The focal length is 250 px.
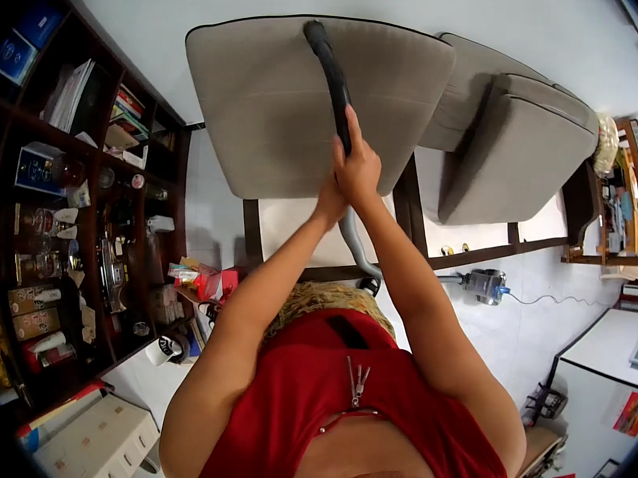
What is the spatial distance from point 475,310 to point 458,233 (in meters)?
0.743

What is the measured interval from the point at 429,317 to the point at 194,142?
1.572 m

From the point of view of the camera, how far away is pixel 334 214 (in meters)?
0.449

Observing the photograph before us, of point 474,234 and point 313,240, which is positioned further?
point 474,234

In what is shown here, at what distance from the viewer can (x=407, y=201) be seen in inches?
45.79

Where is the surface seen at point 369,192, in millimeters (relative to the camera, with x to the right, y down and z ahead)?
(85, -79, 403)

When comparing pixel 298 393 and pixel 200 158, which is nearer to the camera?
pixel 298 393

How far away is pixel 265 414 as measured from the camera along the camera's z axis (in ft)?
0.653

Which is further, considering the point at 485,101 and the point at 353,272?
the point at 353,272

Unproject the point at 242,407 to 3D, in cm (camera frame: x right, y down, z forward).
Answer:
(-8.0, 17.5, 20.0)

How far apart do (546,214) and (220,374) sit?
6.600 ft

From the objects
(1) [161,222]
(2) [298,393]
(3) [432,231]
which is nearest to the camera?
(2) [298,393]

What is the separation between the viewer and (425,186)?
1193mm

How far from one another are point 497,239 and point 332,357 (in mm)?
1384

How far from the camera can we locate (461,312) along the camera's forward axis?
1.505 metres

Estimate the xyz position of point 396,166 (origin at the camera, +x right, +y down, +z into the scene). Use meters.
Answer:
(0.303, -0.284, 0.895)

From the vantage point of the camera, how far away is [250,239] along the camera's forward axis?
113.1 centimetres

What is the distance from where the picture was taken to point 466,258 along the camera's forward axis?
48.14 inches

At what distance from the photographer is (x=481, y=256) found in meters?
1.233

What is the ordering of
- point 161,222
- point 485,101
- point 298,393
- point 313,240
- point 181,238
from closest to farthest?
point 298,393 < point 313,240 < point 485,101 < point 161,222 < point 181,238

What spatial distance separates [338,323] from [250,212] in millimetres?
842

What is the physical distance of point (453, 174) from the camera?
1049 mm

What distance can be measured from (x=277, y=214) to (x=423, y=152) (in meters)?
0.848
